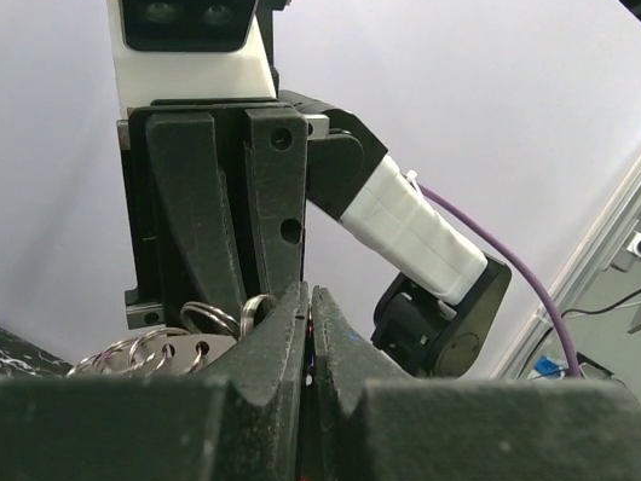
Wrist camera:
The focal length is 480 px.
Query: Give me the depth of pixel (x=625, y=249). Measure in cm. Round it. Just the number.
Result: 79
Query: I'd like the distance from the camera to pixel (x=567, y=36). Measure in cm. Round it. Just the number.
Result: 74
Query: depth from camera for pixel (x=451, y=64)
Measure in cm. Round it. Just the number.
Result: 74
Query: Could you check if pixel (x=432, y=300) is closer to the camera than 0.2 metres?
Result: nope
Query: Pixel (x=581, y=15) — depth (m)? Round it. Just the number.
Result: 0.74
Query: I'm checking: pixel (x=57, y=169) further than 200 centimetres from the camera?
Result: nope
